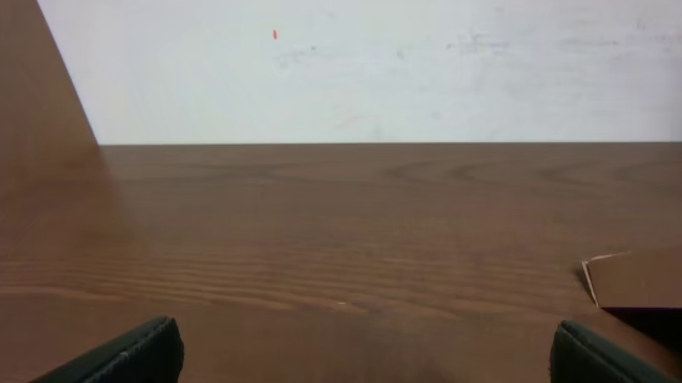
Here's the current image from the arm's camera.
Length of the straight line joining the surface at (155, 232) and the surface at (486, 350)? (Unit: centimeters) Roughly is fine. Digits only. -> 36
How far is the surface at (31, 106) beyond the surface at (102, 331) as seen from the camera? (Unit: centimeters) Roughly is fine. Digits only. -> 26
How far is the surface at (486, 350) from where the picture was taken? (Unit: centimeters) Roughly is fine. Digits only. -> 28
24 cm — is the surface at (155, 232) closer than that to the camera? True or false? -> False
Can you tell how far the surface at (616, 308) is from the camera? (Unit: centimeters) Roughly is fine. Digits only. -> 29
